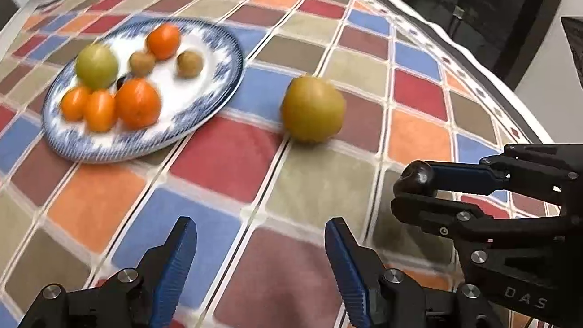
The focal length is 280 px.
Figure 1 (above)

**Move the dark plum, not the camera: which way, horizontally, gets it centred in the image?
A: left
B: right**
A

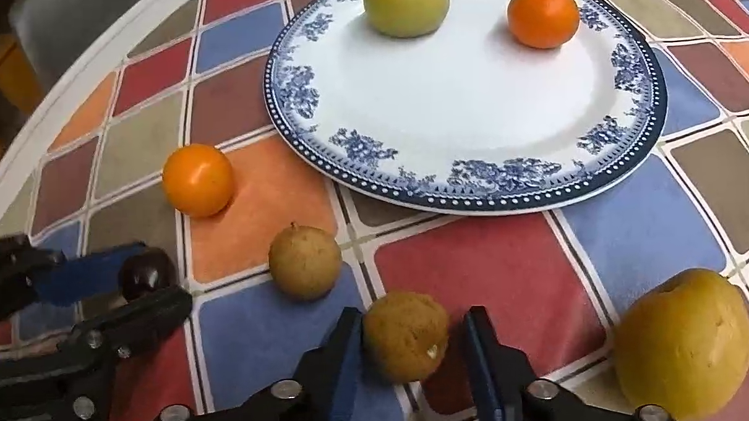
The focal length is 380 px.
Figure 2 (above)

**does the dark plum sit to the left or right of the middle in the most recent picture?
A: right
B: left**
B

